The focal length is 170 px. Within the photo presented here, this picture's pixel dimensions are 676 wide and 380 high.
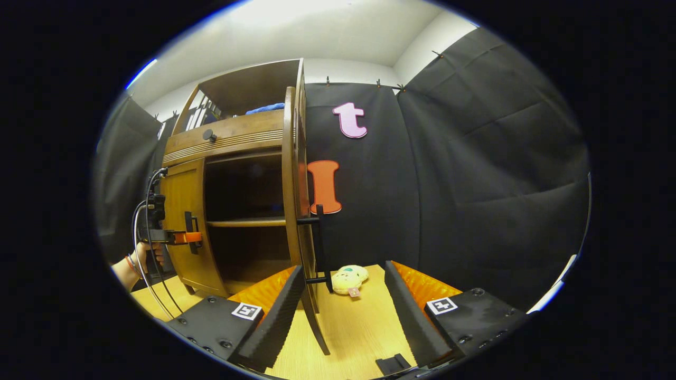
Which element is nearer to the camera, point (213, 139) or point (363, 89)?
point (213, 139)

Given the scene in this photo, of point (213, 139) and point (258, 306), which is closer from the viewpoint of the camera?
point (258, 306)

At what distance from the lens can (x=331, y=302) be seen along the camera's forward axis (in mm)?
559

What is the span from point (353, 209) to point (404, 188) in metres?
0.34

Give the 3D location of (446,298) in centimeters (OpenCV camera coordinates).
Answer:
(6.1, 6.8, 6.4)

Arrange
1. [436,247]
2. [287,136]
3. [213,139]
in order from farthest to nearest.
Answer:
[436,247], [213,139], [287,136]

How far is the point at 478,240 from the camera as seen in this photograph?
577 mm

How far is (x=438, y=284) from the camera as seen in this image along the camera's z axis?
0.09 metres

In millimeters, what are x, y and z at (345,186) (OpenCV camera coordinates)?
(37, -53, 968)

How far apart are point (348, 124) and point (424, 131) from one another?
1.634 ft

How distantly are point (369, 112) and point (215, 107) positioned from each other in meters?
1.07

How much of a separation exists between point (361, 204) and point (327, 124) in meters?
0.60

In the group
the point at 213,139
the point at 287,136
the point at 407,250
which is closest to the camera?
the point at 287,136

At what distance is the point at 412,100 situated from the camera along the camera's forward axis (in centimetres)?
98.6

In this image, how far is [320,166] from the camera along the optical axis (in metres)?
0.94

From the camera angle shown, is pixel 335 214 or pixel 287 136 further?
pixel 335 214

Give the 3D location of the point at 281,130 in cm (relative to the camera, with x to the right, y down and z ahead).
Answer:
(-17.6, -22.1, 45.8)

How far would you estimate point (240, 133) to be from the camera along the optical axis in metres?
0.44

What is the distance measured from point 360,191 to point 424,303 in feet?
2.99

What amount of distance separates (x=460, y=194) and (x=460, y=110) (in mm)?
524

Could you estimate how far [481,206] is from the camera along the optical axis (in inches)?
23.00

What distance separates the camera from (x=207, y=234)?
373 millimetres

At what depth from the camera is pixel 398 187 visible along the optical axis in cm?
98.1
